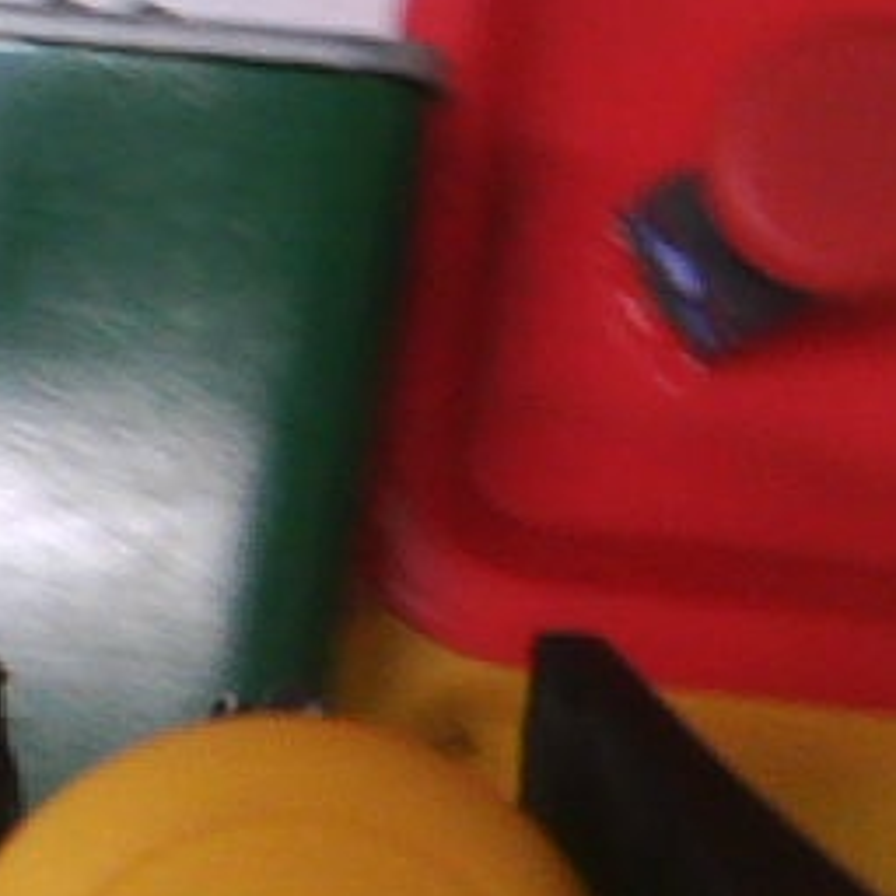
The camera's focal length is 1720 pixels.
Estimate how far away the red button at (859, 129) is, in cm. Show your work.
Physical span: about 3.5 cm
Edges: (859, 22), (859, 295)
Span in the image = 295 - 22 = 273 px
Depth = focal length * physical span / span in the image = 1720 * 3.5 / 273 = 22.1 cm
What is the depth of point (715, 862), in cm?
8.4
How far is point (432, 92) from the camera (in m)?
0.236
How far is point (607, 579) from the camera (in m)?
0.263
